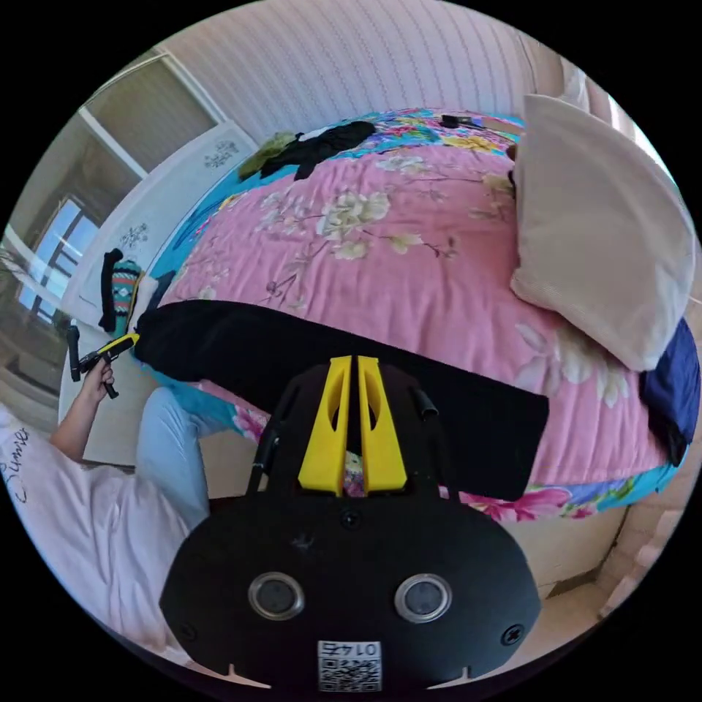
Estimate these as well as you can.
- Which is farther out, the spot at (203, 222) or the spot at (493, 329)?
- The spot at (203, 222)
- What depth would a depth sensor at the camera report for the spot at (206, 225)? In cm, please.
- 77.5 cm
- Could you estimate how far the spot at (268, 317) is from the camera? In cm, please.
- 34.8 cm
- How far is the spot at (447, 186) from me, looking through this camera? In cm, please.
- 35.0 cm
- How far off is the spot at (201, 237) from whoever took this picture? In cm, please.
- 73.3 cm
- What's the distance from my viewpoint to the spot at (365, 287)? In cm, please.
- 32.0 cm
- How far is the spot at (447, 186) located from the spot at (206, 225)? In cm, please.
- 111.8 cm
